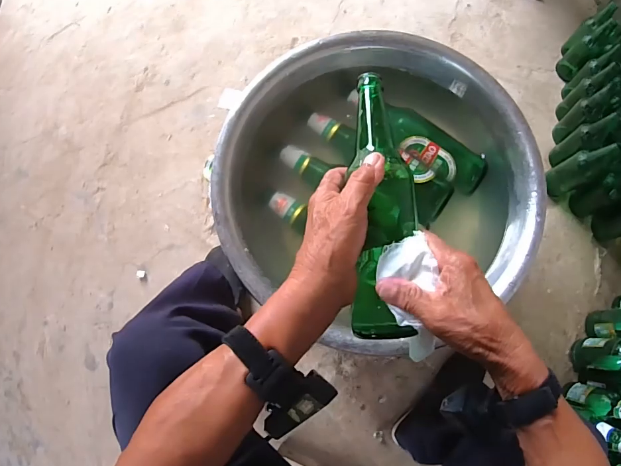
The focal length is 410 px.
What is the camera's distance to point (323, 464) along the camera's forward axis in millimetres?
737

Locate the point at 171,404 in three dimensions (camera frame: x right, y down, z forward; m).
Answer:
(-0.109, 0.134, 0.286)

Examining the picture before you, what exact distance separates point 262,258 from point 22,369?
738 mm

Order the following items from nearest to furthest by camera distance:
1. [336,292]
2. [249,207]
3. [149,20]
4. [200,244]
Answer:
1. [336,292]
2. [249,207]
3. [200,244]
4. [149,20]

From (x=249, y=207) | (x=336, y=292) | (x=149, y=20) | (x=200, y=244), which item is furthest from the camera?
(x=149, y=20)

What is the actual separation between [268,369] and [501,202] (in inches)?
18.18

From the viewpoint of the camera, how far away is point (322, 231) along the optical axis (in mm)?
331

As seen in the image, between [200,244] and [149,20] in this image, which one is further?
[149,20]

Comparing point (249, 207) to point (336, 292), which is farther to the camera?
point (249, 207)

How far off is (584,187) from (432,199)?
19.11 inches

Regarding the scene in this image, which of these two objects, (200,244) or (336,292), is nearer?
(336,292)

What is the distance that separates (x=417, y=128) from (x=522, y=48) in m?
0.65

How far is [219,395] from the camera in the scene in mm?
287

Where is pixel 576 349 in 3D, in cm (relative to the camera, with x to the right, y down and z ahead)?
(60.1, 26.6, 75.3)

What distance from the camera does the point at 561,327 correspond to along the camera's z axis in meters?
0.80

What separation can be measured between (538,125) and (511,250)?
1.816 ft

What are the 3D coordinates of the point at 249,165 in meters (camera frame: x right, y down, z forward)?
(-0.087, -0.096, 0.570)

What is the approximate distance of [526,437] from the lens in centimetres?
28.4

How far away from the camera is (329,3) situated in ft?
3.10

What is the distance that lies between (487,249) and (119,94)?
88.6 centimetres

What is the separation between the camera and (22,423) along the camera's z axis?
0.74 meters

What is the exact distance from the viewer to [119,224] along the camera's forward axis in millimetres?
835

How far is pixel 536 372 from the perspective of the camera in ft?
0.91
